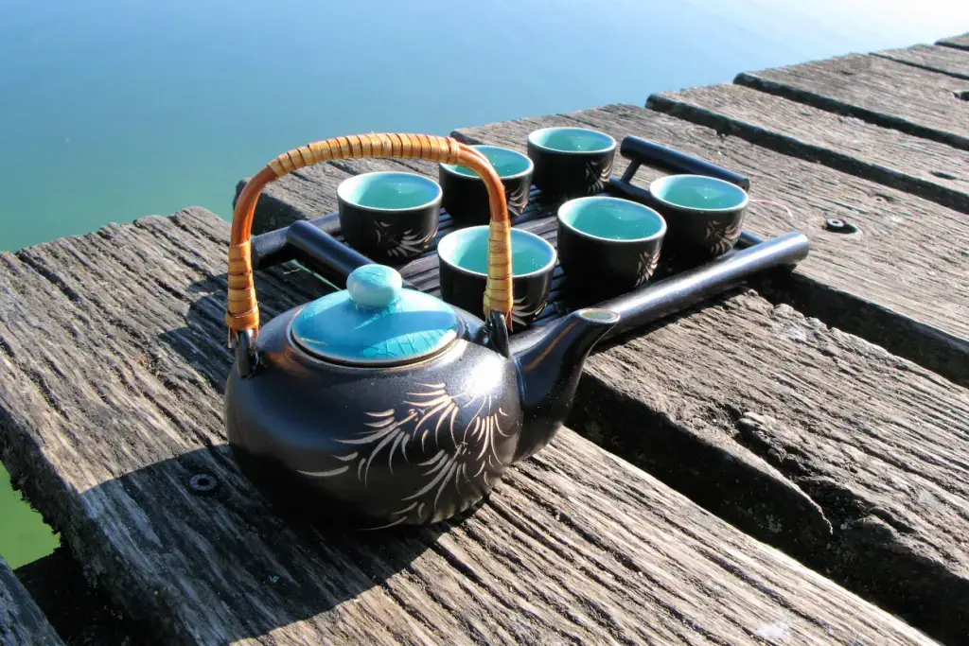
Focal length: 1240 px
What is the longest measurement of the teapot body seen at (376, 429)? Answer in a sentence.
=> The longest visible dimension of the teapot body seen at (376, 429) is 13.7 centimeters.
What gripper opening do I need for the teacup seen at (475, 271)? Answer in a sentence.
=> The teacup seen at (475, 271) has a width of 6.9 centimeters.
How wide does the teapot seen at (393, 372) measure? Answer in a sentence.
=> The breadth of the teapot seen at (393, 372) is about 18.6 centimeters.
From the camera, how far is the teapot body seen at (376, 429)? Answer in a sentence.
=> The depth of the teapot body seen at (376, 429) is 57.4 centimeters.
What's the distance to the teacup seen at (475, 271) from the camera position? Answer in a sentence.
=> By my estimate, the teacup seen at (475, 271) is 75.4 centimeters from the camera.
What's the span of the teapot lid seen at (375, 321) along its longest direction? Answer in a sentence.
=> End to end, the teapot lid seen at (375, 321) spans about 7.9 centimeters.
